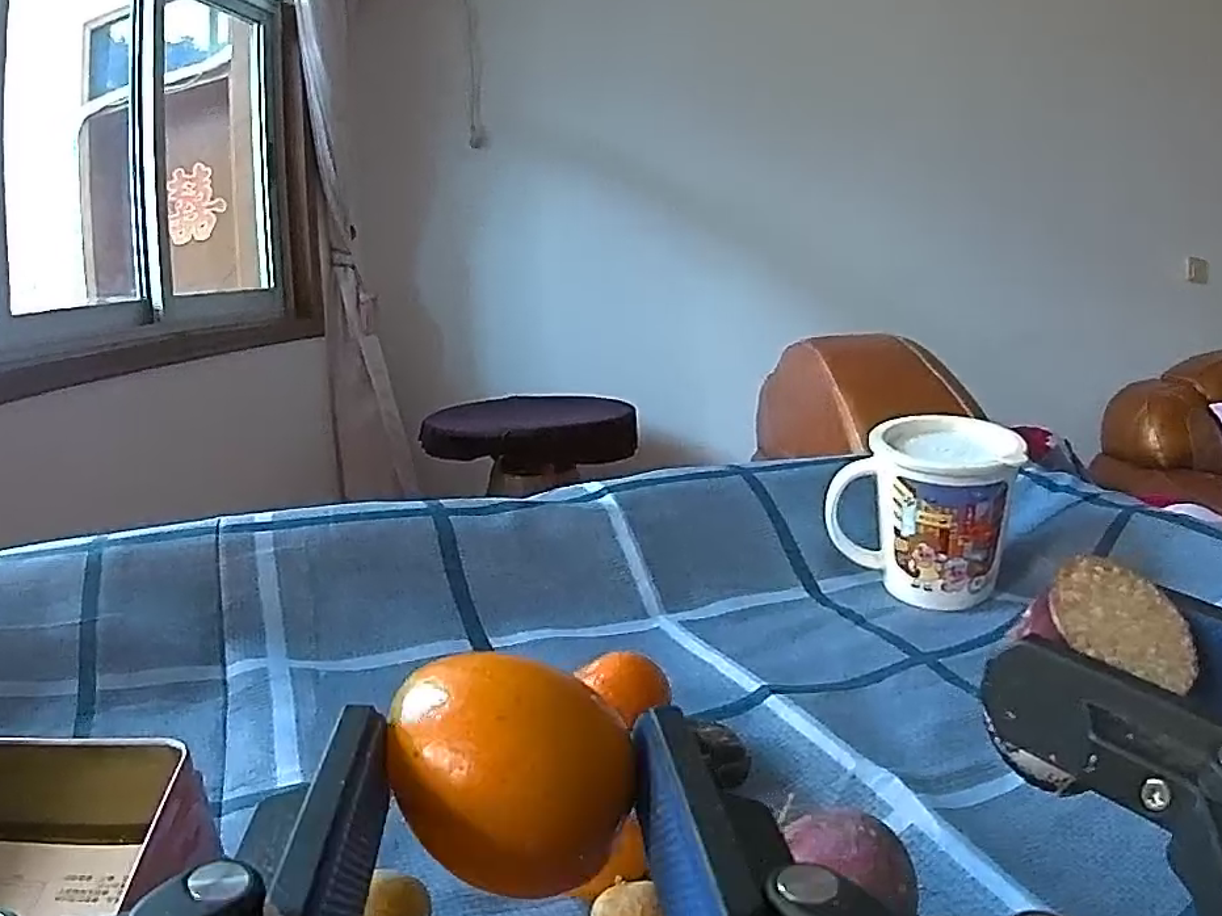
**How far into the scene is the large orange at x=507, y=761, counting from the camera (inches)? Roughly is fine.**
4 inches.

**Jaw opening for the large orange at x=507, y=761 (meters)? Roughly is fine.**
0.03 meters or so.

